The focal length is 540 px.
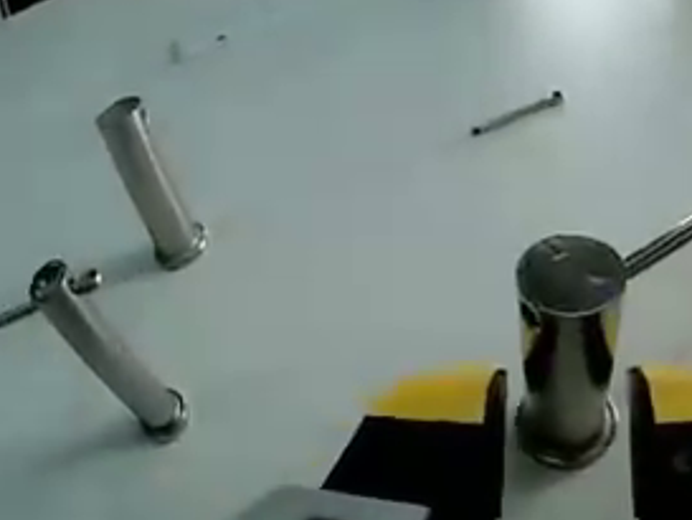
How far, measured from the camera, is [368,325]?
174 millimetres

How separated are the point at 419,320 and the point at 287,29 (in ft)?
0.96

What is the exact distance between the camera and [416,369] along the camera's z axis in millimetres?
159

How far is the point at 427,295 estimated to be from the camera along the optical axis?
0.579 ft

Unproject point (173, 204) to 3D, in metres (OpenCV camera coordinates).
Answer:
(-0.069, -0.018, 0.204)

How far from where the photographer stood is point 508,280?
6.77 inches

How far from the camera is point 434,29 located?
0.33 m

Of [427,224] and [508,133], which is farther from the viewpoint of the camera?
[508,133]

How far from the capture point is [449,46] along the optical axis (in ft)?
1.00

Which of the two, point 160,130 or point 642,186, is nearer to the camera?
point 642,186

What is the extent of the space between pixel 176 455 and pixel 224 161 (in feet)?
0.50

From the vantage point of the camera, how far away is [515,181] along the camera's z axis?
204 millimetres

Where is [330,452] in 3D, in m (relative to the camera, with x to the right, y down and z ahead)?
(-0.008, 0.054, 0.146)

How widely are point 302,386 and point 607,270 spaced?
0.343 ft

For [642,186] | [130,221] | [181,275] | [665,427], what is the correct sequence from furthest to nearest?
[130,221] > [181,275] > [642,186] > [665,427]

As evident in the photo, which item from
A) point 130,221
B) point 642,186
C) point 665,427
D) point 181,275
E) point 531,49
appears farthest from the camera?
point 531,49

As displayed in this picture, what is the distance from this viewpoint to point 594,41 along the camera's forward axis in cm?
27.7

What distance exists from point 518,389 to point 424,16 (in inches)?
11.46

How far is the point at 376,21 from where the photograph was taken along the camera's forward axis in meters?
0.36

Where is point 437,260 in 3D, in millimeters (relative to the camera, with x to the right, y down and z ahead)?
(32, 0, 186)

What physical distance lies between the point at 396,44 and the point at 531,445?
0.882ft

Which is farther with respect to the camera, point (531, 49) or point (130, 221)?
point (531, 49)

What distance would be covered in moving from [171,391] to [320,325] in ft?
0.19
